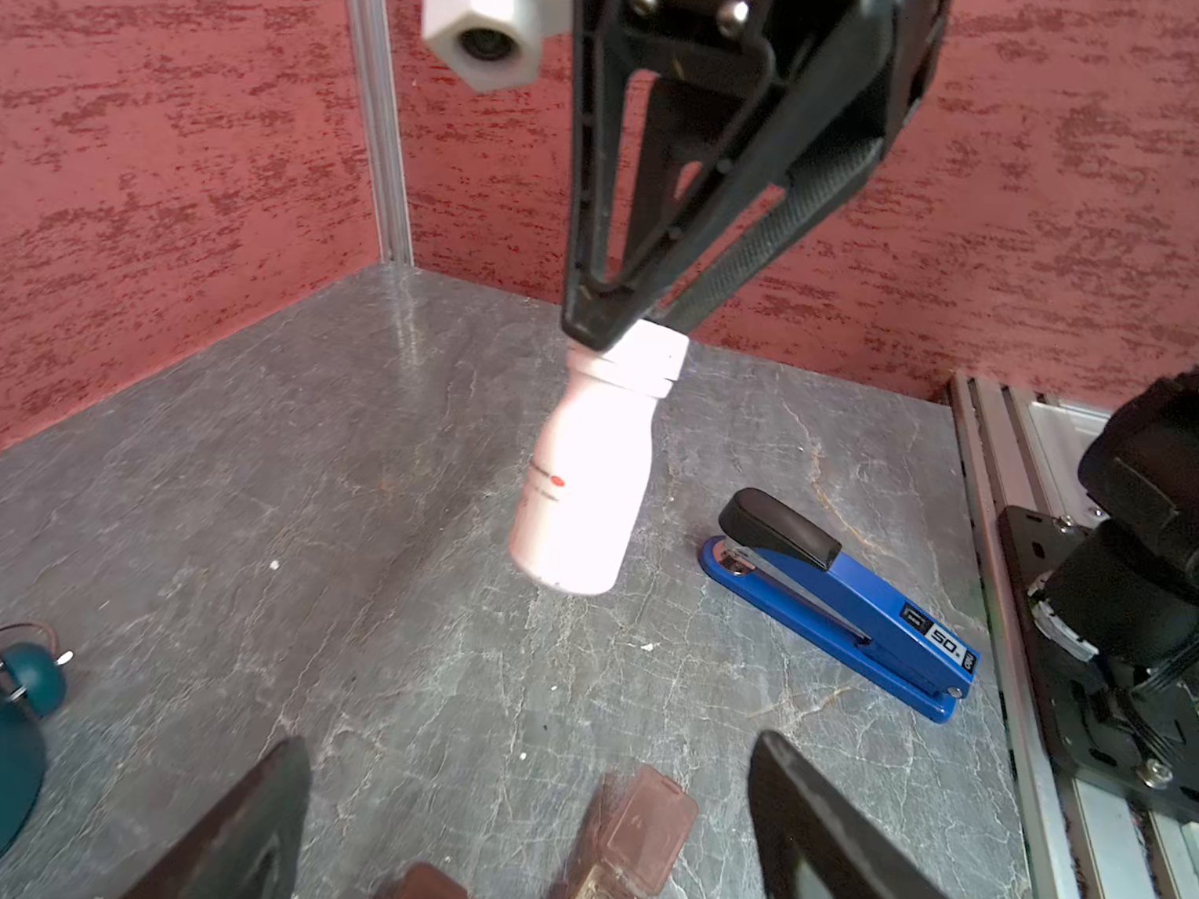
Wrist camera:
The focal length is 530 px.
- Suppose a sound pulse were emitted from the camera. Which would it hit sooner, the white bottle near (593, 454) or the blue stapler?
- the white bottle
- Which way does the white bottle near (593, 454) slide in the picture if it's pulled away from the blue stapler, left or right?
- left
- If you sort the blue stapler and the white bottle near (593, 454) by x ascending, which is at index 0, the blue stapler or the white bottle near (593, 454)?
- the white bottle
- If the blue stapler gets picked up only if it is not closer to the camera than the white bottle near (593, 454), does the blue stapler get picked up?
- yes
